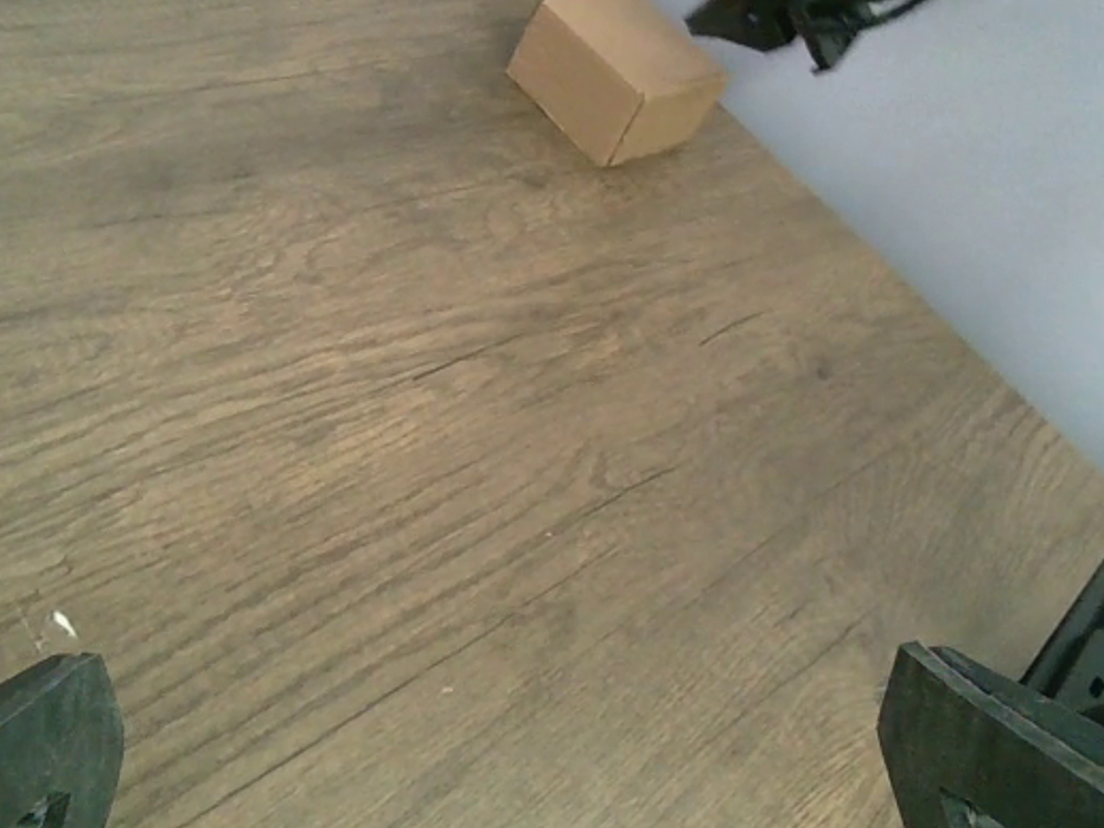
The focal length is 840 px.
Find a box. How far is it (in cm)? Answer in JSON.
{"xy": [611, 69], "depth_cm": 55.3}
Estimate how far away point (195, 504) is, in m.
0.340
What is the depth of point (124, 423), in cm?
35.0
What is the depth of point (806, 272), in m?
0.601
